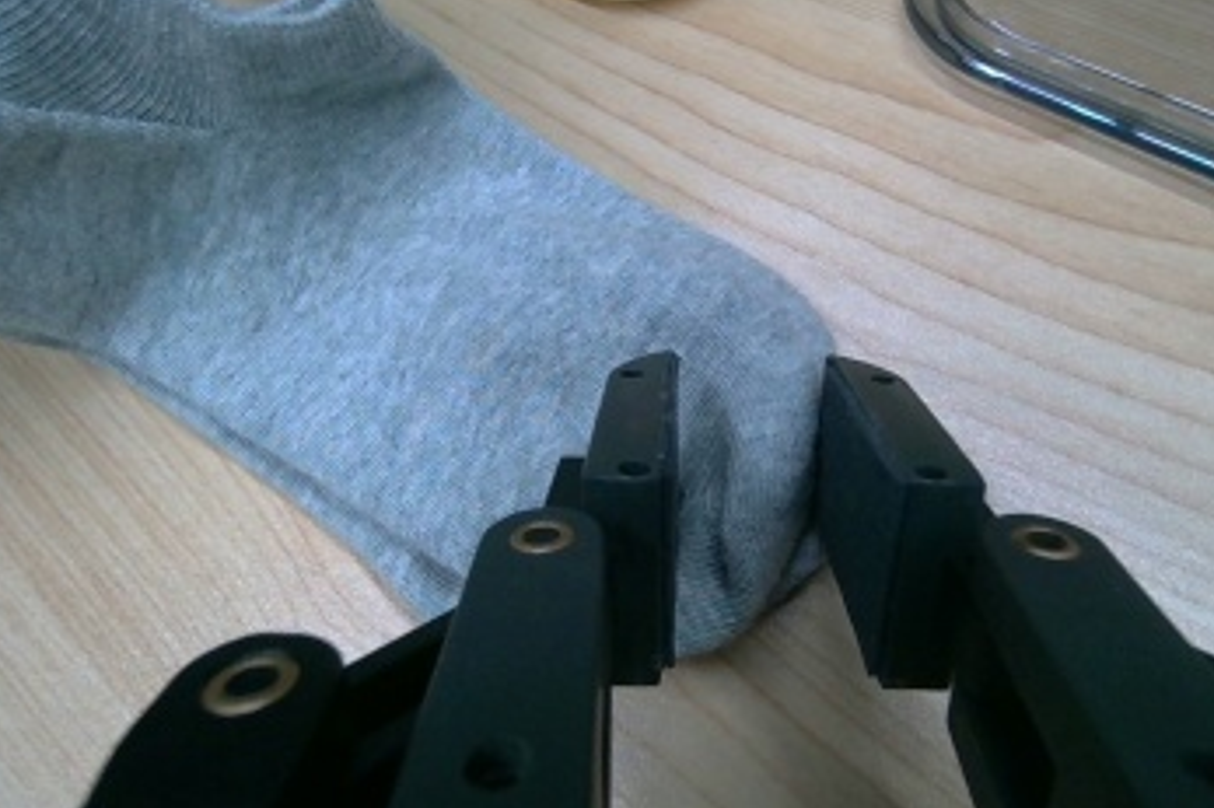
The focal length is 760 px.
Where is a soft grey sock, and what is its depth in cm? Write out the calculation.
Position in the image: (260, 218)
Endpoints: (255, 471), (482, 101)
Size in the image = √((482 - 255)² + (471 - 101)²) = 434 px
Real size ≈ 8.0 cm
Distance from the camera = focal length × real size / size in the image = 760 × 8.0 / 434 = 14.0 cm
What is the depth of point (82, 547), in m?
0.122
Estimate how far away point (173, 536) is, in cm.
12.1
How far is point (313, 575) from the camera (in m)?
0.115
